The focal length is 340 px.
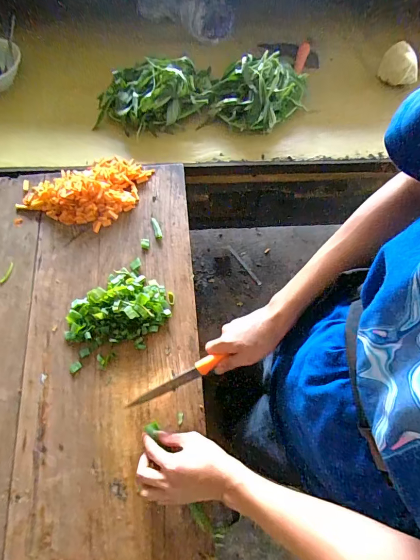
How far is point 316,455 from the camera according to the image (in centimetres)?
39.4

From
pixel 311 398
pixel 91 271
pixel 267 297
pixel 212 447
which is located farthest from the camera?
pixel 267 297

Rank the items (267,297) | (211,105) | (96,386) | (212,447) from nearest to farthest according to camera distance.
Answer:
1. (212,447)
2. (96,386)
3. (211,105)
4. (267,297)

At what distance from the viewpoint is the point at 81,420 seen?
522mm

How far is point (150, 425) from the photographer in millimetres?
516

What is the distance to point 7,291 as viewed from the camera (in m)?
0.597

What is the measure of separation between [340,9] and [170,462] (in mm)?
1245

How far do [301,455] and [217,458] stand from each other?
107mm

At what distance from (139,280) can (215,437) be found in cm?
47.9

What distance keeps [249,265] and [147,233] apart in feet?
2.829

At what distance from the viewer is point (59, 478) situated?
19.55 inches

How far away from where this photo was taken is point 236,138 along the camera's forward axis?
72.0 centimetres

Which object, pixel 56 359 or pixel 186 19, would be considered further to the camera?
pixel 186 19

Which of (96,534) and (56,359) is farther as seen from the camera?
(56,359)

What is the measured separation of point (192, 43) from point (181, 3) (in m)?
0.152

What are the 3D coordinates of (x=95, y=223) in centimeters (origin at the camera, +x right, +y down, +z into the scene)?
(-21.1, -10.6, 62.5)

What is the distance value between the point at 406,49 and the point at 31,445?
109.8 cm

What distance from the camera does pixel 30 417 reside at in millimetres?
525

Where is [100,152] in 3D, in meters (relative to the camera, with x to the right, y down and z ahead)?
(-0.232, -0.271, 0.708)

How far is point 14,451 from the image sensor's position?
51.0 cm

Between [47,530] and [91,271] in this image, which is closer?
[47,530]

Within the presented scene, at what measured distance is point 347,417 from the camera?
1.133ft

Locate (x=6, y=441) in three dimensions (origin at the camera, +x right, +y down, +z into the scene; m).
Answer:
(-0.298, 0.235, 0.514)
